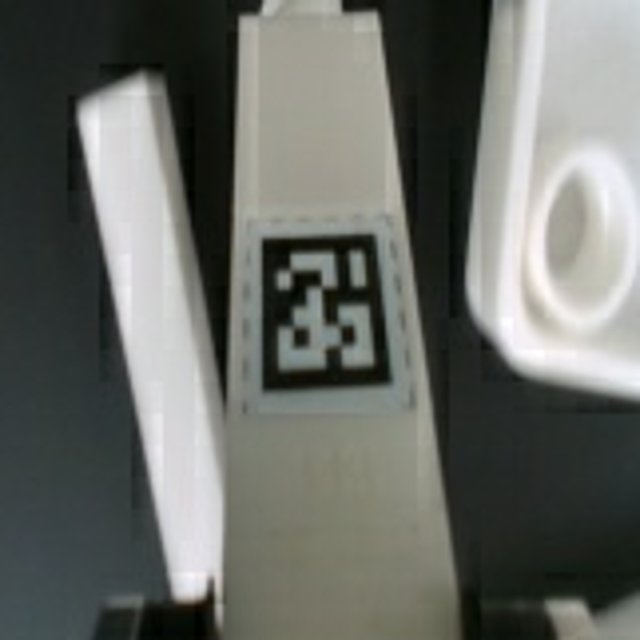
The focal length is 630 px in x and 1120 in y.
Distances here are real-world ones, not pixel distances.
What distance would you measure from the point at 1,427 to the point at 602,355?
20.2cm

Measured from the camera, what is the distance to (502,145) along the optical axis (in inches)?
7.65

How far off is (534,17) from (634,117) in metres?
0.052

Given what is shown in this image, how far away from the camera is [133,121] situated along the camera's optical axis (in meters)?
0.179

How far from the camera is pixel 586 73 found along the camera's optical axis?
0.212 metres

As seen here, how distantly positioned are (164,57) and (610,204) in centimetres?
14.6

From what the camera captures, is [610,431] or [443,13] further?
[610,431]

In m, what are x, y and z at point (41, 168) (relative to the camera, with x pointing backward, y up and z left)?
(-0.209, 0.029, 0.094)

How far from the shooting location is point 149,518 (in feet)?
0.743

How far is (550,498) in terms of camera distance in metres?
0.234

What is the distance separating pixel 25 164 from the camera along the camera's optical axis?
209mm

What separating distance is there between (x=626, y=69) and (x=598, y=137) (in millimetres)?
15

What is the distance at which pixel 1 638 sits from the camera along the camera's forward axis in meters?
0.229

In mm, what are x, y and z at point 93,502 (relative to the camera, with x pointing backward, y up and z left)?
(-224, -37, 82)

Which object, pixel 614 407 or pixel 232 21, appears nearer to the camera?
pixel 232 21

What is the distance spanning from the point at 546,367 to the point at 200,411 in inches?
4.18

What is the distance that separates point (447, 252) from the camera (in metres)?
0.220

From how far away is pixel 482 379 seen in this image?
0.227 metres

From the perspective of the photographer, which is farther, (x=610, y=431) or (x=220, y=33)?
(x=610, y=431)

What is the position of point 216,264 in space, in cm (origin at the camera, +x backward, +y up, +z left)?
(-21.6, 1.1, 3.6)

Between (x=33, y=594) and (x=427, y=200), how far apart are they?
16.3 cm
